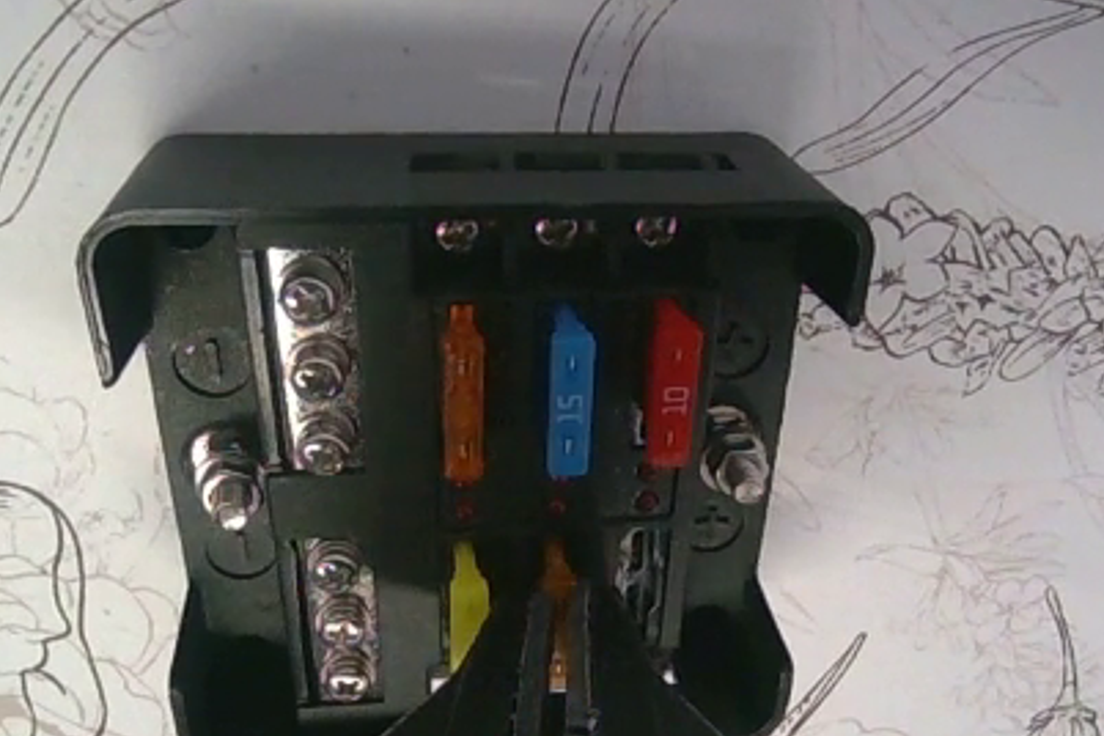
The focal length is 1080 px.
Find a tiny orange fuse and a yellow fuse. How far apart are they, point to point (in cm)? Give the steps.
Tiny orange fuse: pixel (465, 350), depth ≈ 12.9 cm
Yellow fuse: pixel (465, 578), depth ≈ 14.5 cm
Gap across the image ≈ 2.9 cm
Depth gap = 14.5 − 12.9 = 1.6 cm
Straight-line distance = √(gap across the image² + depth gap²) = √(2.9² + 1.6²) = 3.3 cm
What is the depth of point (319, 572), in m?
0.148
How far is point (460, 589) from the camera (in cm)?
14.5
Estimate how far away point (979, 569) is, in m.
0.198
